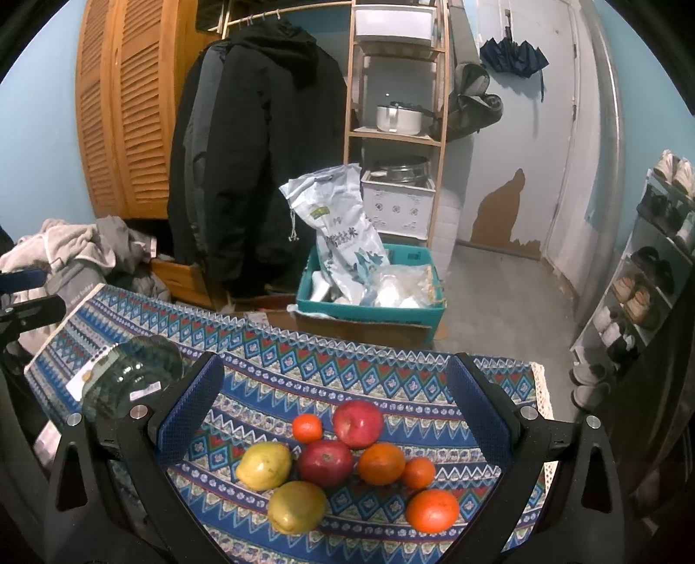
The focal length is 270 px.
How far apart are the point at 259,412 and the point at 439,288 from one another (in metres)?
0.498

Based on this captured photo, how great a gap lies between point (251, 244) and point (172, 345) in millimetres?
428

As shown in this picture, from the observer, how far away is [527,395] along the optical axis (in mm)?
354

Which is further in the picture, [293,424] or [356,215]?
[356,215]

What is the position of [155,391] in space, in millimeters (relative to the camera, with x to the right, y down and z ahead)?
(-331, 204, 378)

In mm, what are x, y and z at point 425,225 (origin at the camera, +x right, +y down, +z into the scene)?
(271, -169, 776)

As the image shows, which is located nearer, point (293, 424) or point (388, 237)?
point (293, 424)

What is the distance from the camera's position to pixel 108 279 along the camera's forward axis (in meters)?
0.754

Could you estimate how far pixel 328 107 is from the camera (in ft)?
2.350

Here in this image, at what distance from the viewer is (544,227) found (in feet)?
4.471

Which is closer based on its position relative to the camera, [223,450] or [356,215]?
[223,450]

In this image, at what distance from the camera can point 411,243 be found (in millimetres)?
828

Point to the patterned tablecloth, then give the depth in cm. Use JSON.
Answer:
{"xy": [304, 360], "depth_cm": 45.0}

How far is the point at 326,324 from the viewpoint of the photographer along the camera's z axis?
636 mm

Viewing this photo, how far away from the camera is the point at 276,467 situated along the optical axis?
0.857 ft

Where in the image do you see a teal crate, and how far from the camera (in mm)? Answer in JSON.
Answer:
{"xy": [369, 304], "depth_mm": 633}

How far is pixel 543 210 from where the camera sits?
1.307 m

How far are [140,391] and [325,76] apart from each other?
3.331 feet

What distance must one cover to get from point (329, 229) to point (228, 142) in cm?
33.9
